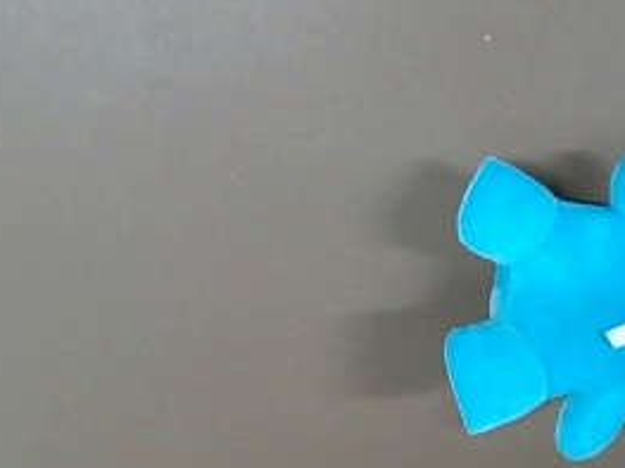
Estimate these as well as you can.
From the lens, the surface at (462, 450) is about 22.7 inches away.
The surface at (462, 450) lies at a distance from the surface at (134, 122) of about 11.2 inches.
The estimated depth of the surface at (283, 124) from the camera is 21.4 inches.
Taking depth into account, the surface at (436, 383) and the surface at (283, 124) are 7.4 inches apart.
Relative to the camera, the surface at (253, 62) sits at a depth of 21.2 inches.
